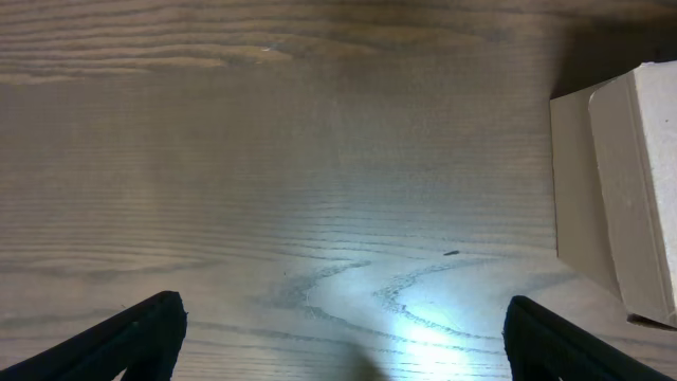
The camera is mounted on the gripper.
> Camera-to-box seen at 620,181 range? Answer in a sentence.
It's 0.196 m away.
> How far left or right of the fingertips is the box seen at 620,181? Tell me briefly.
0.161 m right.
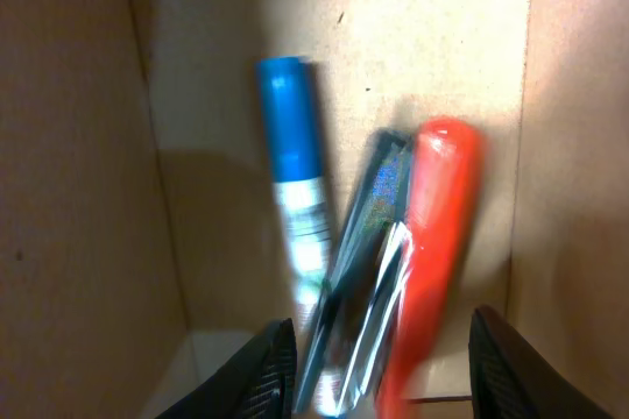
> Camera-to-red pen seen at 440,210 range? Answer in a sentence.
It's 0.124 m away.
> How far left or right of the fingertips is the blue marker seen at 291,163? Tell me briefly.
0.025 m left.
